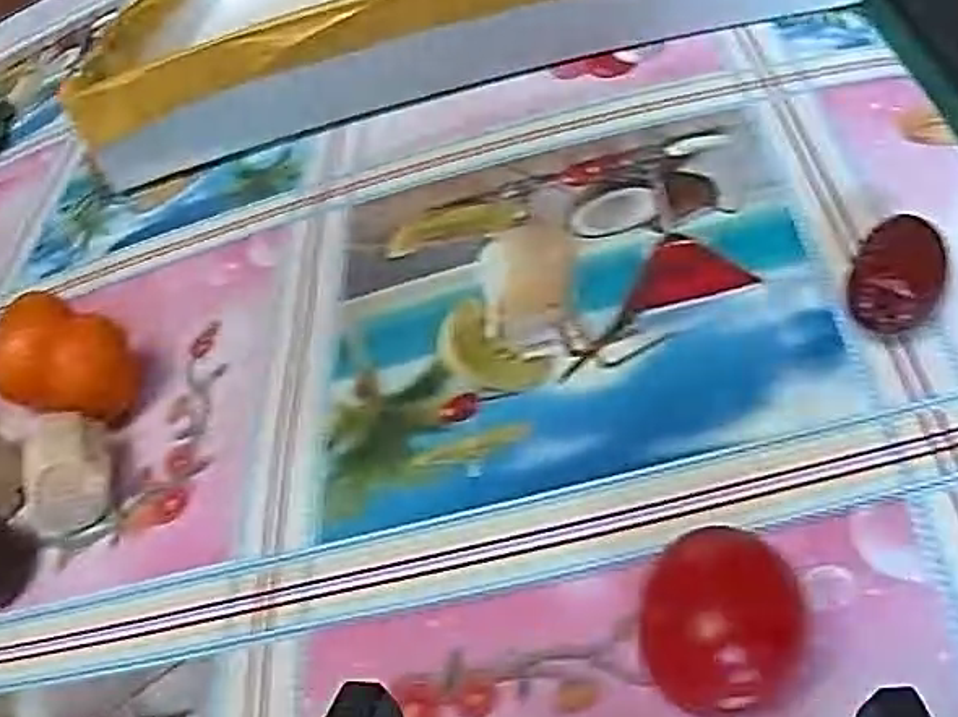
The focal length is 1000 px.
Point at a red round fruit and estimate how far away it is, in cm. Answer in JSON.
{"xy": [723, 625], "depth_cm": 15.1}
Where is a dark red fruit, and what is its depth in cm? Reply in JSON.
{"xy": [895, 281], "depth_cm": 20.2}
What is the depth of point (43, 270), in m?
0.325
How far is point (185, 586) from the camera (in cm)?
21.2
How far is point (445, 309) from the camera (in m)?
0.254
